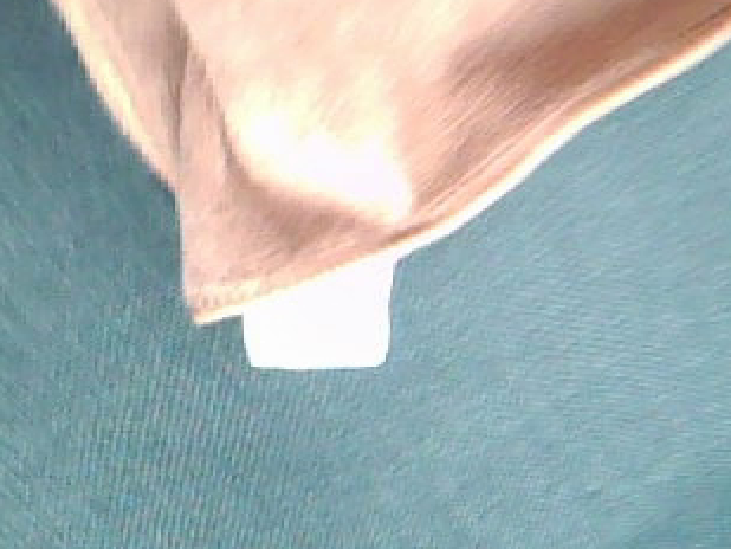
1. Which is further into the scene, the spot at pixel column 651, row 259 or the spot at pixel column 365, row 67? Answer in a sentence.
The farther one is the spot at pixel column 651, row 259.
2. Distance of the spot at pixel column 448, row 86 relative to the spot at pixel column 306, row 93, in centimeters? Tell me briefly.
About 3.0 centimeters, straight-line.
3. How far from the camera would you say the spot at pixel column 178, row 171 is, in centimeters? Tell me briefly.
21.9 centimeters.
4. Check whether the distance from the camera to the spot at pixel column 571, row 100 exceeds 50 centimeters. (yes/no)
no
